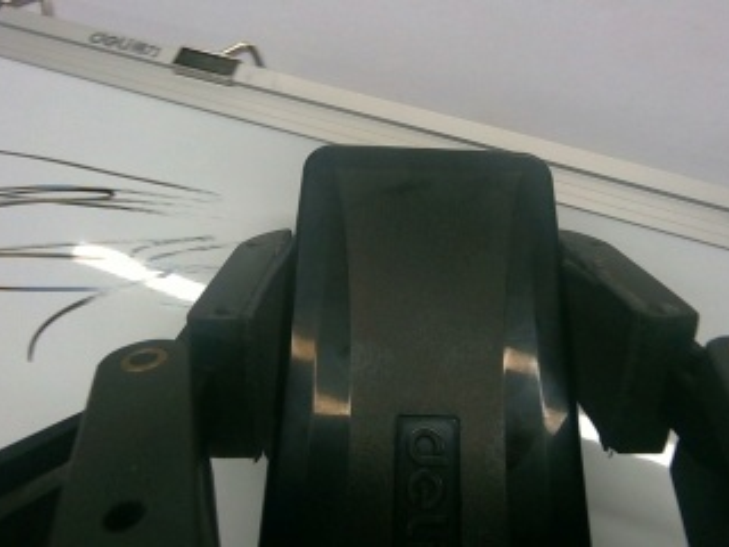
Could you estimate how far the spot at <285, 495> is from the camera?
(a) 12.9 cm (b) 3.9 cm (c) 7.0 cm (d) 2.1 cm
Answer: (c) 7.0 cm
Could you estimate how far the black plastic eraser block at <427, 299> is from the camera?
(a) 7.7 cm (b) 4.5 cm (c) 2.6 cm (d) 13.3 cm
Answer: (a) 7.7 cm
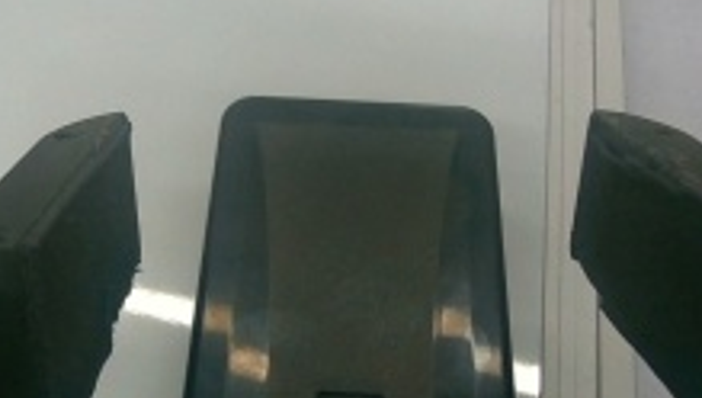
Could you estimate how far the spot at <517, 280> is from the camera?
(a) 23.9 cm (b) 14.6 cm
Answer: (b) 14.6 cm
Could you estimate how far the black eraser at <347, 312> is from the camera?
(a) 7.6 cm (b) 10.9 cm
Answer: (b) 10.9 cm
